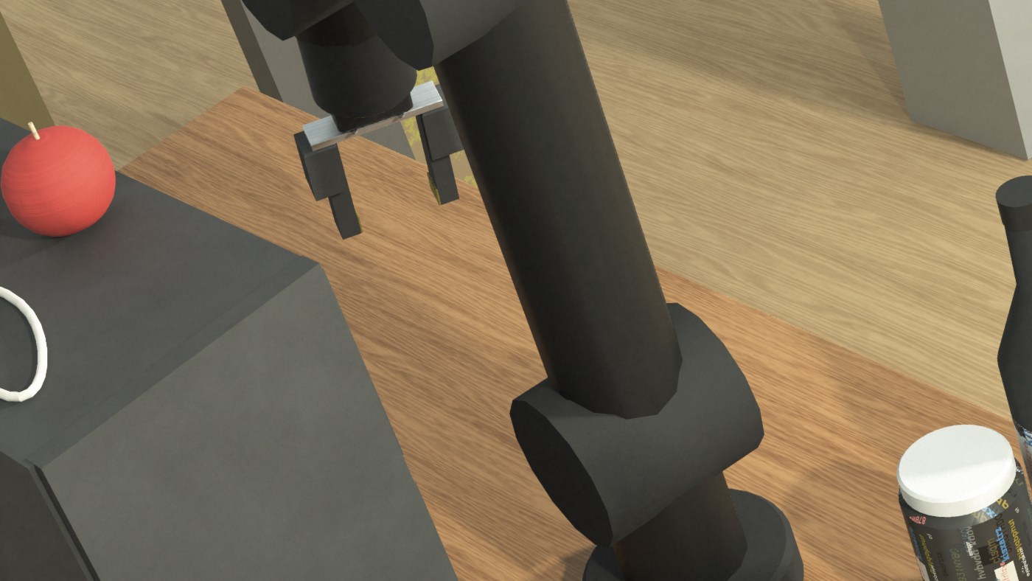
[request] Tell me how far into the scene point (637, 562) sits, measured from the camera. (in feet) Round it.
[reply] 6 ft
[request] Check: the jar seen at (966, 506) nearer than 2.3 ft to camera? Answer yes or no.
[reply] no
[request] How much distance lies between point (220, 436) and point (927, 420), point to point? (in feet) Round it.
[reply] 2 ft
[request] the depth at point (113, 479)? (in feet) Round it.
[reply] 4 ft
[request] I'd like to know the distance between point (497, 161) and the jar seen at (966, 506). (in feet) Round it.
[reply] 1 ft
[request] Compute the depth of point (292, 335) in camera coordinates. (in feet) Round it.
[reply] 5 ft
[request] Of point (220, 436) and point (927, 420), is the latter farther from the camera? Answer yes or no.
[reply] yes
